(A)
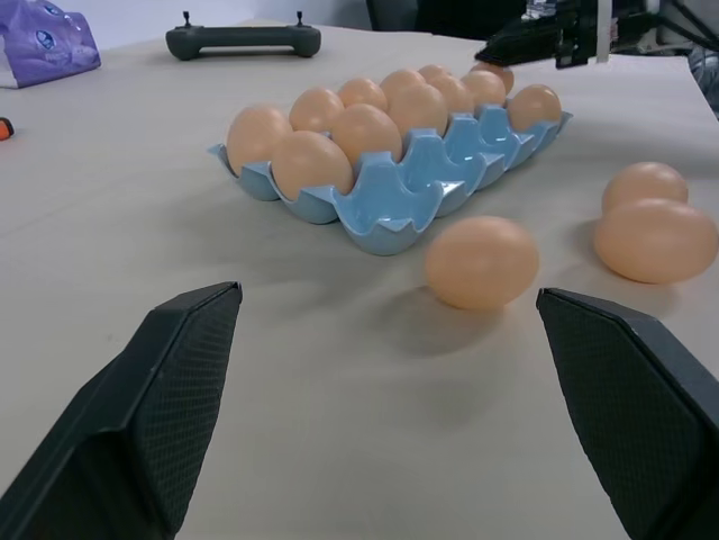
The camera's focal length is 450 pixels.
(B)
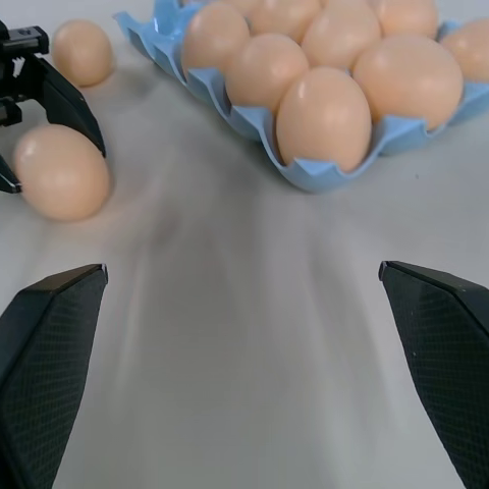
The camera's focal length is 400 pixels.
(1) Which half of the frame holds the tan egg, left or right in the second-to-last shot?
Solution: Right.
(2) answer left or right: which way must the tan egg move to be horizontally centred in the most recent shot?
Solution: Right.
